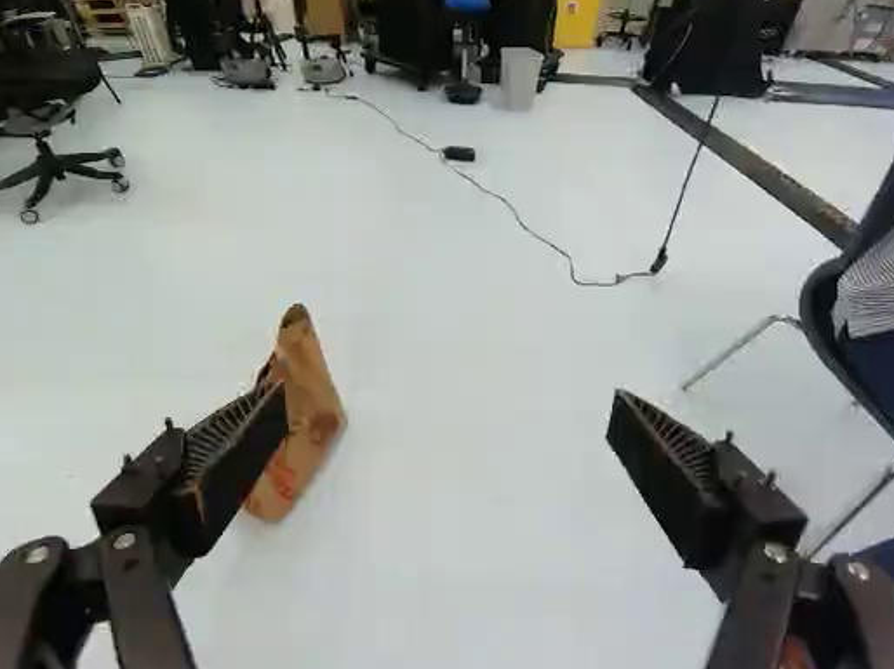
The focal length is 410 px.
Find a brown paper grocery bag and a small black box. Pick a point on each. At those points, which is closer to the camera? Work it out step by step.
Brown paper grocery bag: at (308, 409), depth ≈ 100.4 cm
Small black box: at (456, 153), depth ≈ 252.1 cm
Comparison: 100.4 < 252.1
Answer: brown paper grocery bag
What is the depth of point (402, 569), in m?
0.886
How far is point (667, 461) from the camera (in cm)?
13.6
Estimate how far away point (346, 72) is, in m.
4.135
